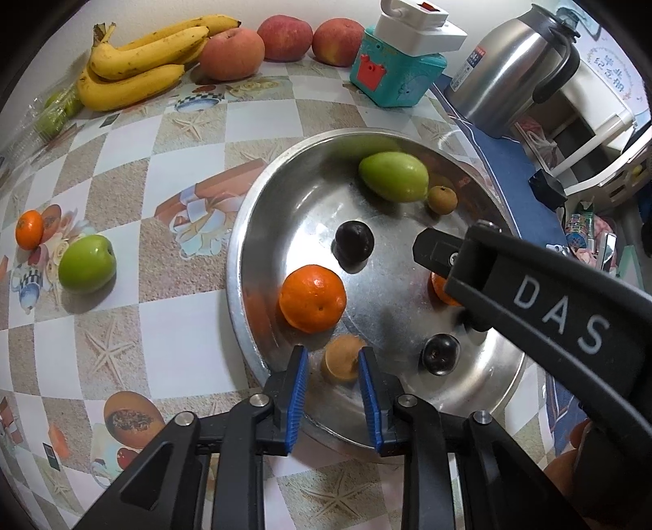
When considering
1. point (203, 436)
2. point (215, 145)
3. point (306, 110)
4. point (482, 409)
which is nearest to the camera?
point (203, 436)

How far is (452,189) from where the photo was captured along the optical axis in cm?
19.5

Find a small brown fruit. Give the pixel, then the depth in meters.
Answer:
(442, 199), 0.184 meters

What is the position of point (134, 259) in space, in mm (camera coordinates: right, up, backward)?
(-135, 19, -133)

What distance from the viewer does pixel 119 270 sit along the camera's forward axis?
129mm

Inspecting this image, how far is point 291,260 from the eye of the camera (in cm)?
15.8

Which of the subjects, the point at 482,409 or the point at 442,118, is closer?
the point at 482,409

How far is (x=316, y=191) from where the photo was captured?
0.554 ft

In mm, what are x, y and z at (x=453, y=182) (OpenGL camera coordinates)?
(111, 94, -192)

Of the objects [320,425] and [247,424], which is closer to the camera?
[247,424]

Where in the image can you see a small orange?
[29,229]

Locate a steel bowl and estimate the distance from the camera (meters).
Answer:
(234, 281), 0.117 meters

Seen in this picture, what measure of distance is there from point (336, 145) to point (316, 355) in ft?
0.472

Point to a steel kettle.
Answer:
(514, 73)

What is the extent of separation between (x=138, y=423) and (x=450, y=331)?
234mm

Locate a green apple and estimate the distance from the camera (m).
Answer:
(393, 177), 0.169 m

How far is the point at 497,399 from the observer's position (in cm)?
13.9

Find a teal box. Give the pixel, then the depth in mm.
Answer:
(391, 78), 187 mm

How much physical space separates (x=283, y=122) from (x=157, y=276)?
16.7 cm

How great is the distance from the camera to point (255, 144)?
175mm

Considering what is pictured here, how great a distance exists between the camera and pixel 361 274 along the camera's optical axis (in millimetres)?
169

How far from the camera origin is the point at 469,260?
50 mm

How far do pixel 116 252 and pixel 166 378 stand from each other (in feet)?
0.317
